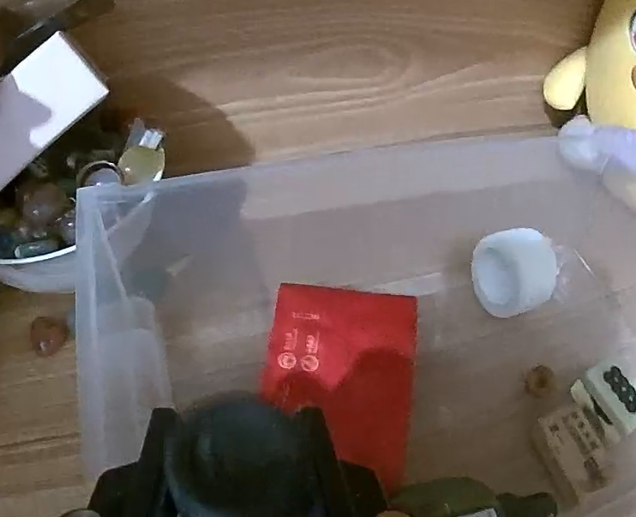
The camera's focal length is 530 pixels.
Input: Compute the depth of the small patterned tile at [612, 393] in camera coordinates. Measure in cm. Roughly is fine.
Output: 20
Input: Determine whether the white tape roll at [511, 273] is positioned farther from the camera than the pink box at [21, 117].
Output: yes
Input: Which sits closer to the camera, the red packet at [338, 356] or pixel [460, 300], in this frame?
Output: red packet at [338, 356]
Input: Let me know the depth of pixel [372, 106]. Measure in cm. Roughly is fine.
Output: 33
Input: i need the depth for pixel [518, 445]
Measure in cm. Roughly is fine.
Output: 20
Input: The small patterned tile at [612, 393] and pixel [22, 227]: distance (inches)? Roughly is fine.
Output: 10
